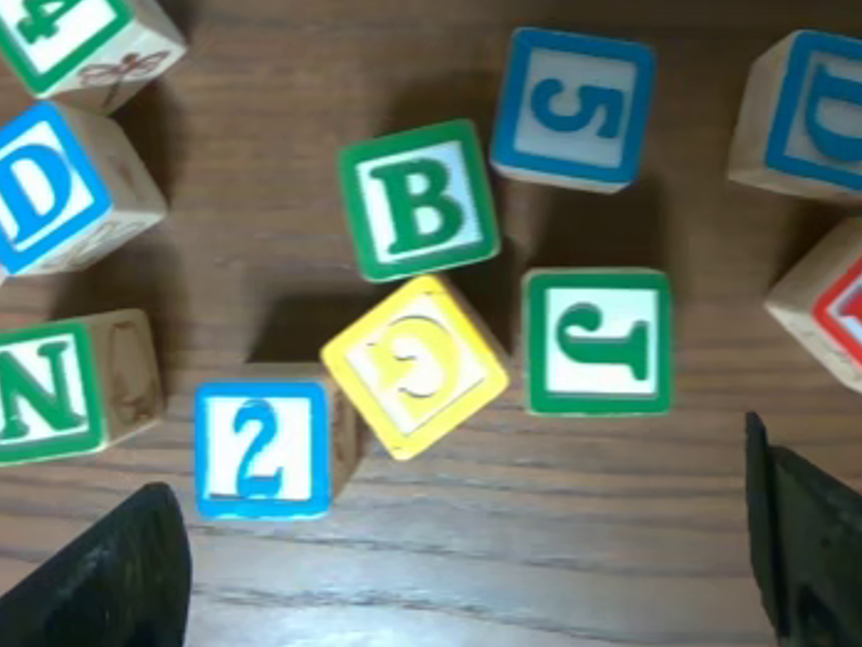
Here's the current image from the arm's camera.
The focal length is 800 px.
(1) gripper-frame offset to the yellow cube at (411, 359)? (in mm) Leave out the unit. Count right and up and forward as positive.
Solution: (-7, -23, 74)
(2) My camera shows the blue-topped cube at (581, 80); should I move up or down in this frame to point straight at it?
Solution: up
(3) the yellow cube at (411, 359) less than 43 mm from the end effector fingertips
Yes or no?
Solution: no
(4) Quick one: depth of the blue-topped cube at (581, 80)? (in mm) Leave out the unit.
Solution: 169
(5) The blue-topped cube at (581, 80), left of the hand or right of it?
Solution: right
